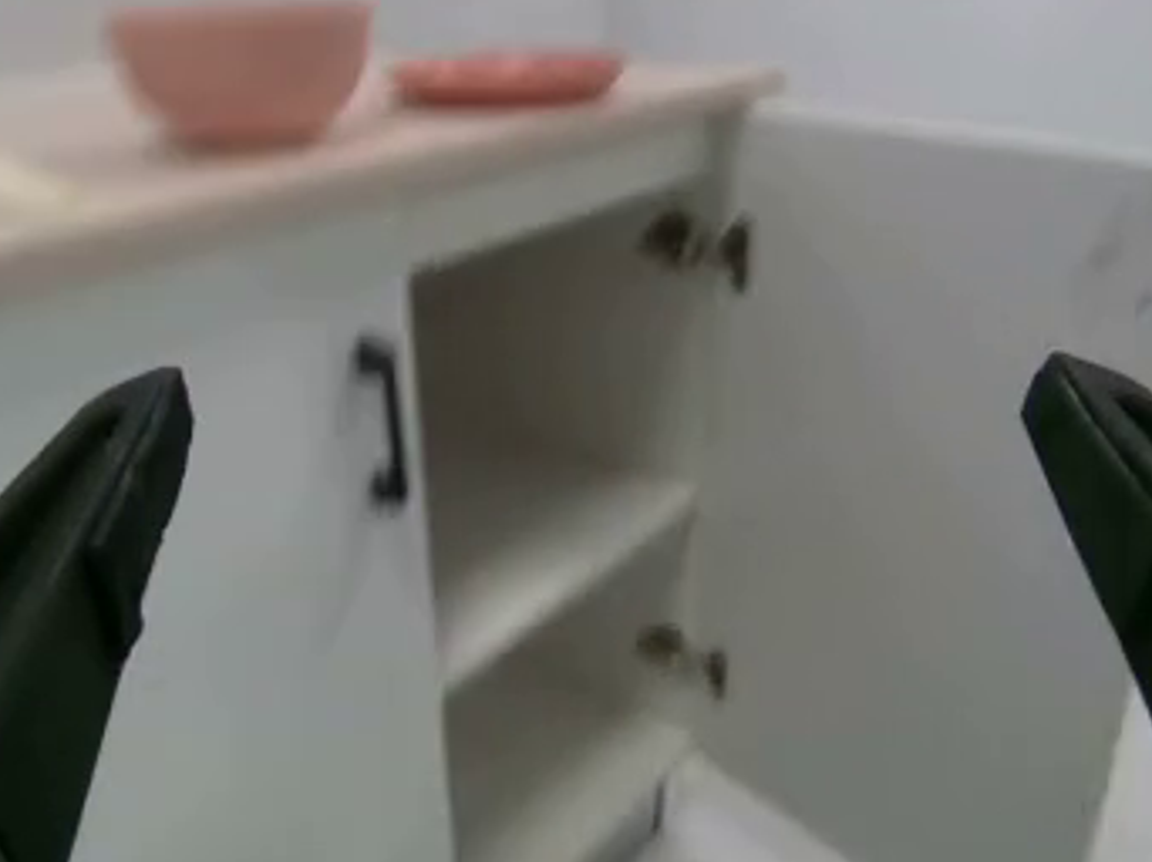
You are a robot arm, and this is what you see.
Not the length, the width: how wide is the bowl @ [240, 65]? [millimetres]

70 millimetres

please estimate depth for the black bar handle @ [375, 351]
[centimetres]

63.9 centimetres

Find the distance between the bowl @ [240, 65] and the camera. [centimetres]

56.9 centimetres

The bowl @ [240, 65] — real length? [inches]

5.0 inches

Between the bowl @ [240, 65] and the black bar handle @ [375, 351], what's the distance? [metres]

0.168 metres

